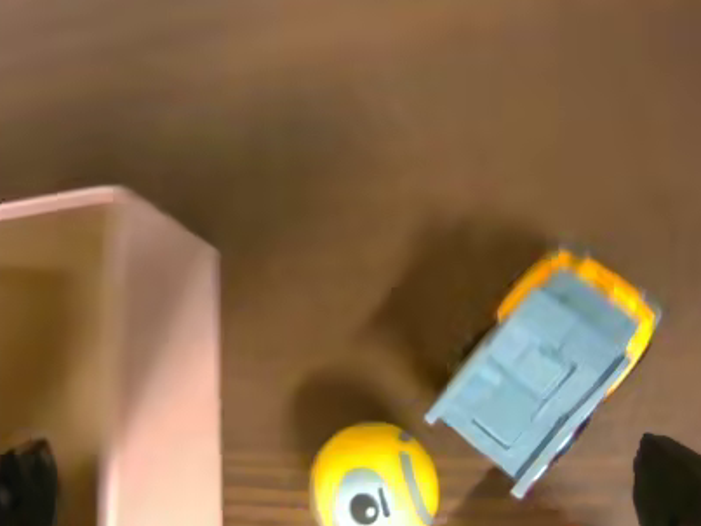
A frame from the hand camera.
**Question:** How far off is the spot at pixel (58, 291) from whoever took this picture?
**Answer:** Looking through the camera, the spot at pixel (58, 291) is about 13.8 in away.

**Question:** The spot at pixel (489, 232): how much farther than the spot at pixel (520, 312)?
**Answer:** The front-to-back separation from the spot at pixel (520, 312) back to the spot at pixel (489, 232) is 3.5 in.

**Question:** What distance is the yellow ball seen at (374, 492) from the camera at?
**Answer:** The depth at the yellow ball seen at (374, 492) is 9.1 in.

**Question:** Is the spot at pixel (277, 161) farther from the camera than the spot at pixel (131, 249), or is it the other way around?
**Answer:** Between the spot at pixel (277, 161) and the spot at pixel (131, 249), the greater distance from the camera belongs to the spot at pixel (277, 161).

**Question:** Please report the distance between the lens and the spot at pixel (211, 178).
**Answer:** The spot at pixel (211, 178) is at a depth of 13.9 in.

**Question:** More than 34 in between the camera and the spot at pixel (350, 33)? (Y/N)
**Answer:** N

